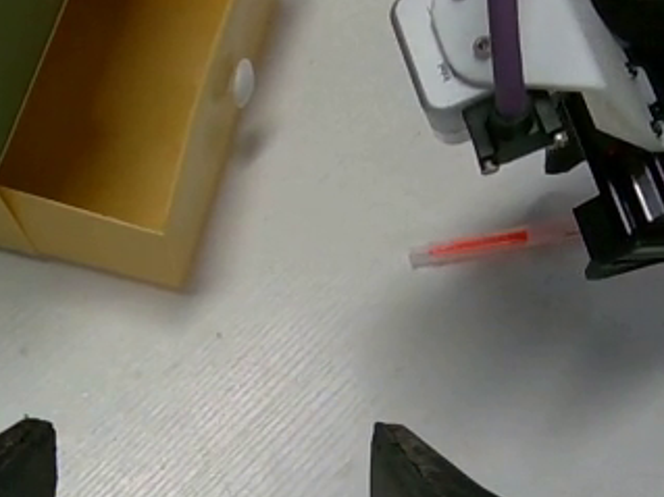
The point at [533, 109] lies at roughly 238 mm from the camera.
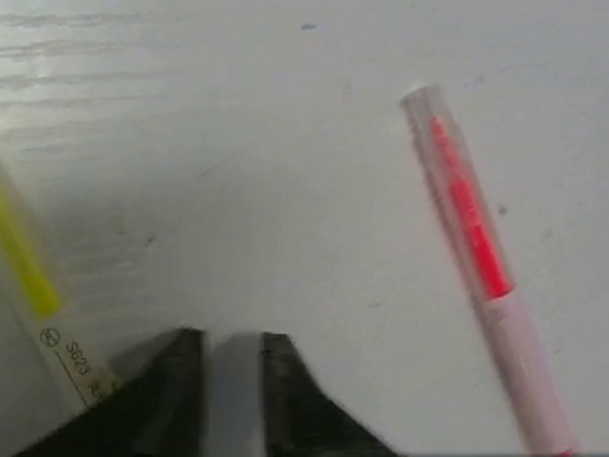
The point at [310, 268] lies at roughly 161 mm from the camera.
